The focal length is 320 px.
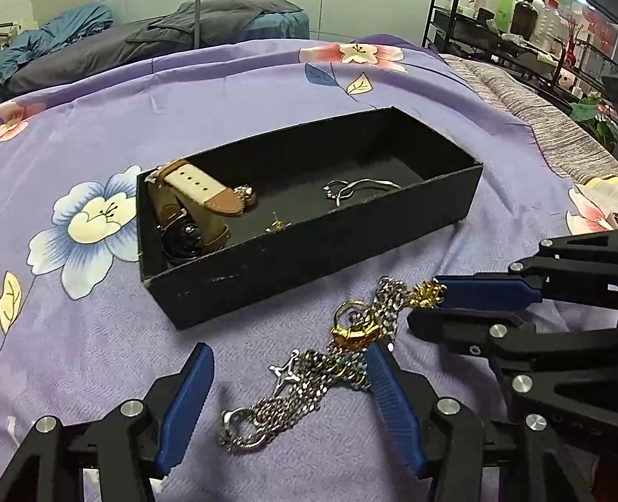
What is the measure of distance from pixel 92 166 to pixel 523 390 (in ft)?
1.173

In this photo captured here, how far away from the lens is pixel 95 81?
1.207 feet

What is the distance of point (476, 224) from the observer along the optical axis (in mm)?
192

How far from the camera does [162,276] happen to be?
0.393 ft

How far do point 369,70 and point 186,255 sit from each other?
0.325m

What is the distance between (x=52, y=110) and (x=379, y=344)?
0.579 meters

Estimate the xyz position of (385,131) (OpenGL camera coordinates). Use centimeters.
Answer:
(6.2, 9.5, -23.5)

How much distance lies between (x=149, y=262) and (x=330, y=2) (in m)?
1.439

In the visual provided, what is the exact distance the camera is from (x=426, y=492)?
96 millimetres

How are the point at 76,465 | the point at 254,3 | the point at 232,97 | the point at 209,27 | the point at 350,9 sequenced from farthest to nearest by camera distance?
the point at 350,9 > the point at 254,3 > the point at 209,27 > the point at 232,97 > the point at 76,465

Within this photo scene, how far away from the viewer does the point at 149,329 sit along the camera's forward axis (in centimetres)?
14.7

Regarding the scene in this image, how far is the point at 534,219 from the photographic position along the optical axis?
191mm

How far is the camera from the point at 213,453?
0.358 feet

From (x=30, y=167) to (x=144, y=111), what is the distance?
16.1cm

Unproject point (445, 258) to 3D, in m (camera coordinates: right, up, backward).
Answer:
(0.081, -0.004, -0.175)

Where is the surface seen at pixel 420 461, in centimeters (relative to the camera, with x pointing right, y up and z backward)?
(2.8, -5.0, -6.0)

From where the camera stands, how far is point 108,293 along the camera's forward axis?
0.161m

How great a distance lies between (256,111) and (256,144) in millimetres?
139

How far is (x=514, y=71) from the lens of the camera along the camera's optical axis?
626 mm

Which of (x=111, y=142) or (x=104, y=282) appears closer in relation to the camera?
(x=104, y=282)

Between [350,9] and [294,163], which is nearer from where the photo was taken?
[294,163]

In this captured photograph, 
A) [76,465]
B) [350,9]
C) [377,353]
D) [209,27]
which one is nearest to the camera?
[76,465]

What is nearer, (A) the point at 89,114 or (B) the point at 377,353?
(B) the point at 377,353
